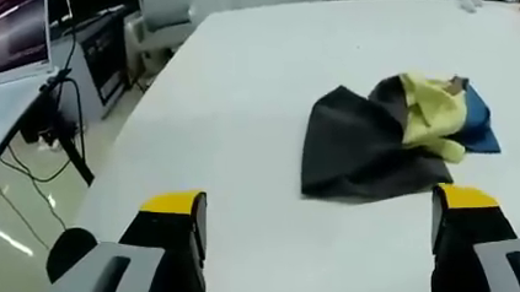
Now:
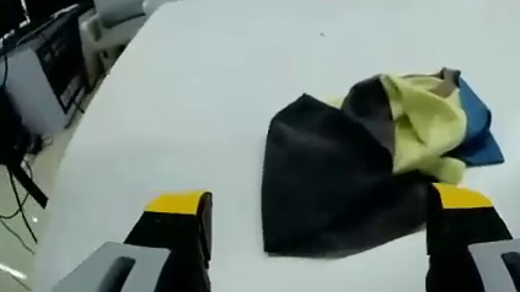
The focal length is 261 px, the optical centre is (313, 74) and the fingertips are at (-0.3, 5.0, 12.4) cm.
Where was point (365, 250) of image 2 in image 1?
[381, 200]
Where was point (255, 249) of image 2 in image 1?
[293, 192]
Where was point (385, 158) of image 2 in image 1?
[398, 133]
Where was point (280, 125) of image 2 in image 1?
[321, 107]
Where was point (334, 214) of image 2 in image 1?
[357, 170]
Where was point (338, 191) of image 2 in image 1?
[361, 153]
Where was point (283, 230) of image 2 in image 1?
[317, 179]
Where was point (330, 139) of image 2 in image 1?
[358, 117]
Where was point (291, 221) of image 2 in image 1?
[324, 173]
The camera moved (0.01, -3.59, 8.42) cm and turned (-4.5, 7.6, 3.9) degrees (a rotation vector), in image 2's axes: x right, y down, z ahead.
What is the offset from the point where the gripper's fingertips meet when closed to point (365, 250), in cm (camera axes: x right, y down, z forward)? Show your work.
Match in image 1: (381, 200)
Lens distortion: too large to triangulate
Depth ≈ 17.4 cm
Right of the camera ≈ 4.3 cm
Down from the camera ≈ 14.4 cm
Offset = (right, down, depth) − fingertips = (4.3, 14.4, 17.4) − (-0.3, 5.0, 12.4) = (4.6, 9.4, 5.0) cm
Between the fingers? no
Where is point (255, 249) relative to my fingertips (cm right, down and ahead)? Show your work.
Match in image 1: (293, 192)
Lens distortion: too large to triangulate
Depth ≈ 17.7 cm
Right of the camera ≈ -4.8 cm
Down from the camera ≈ 14.5 cm
Offset = (right, down, depth) − fingertips = (-4.8, 14.5, 17.7) − (-0.3, 5.0, 12.4) = (-4.5, 9.5, 5.3) cm
Between the fingers? no
